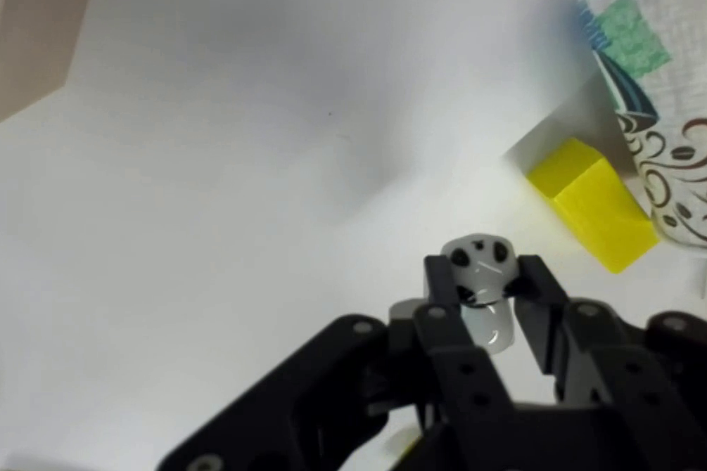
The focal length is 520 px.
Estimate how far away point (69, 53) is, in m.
0.19
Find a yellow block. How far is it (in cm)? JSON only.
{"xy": [575, 180], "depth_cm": 22.2}
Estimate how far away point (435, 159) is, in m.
0.24
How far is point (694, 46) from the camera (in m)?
0.17
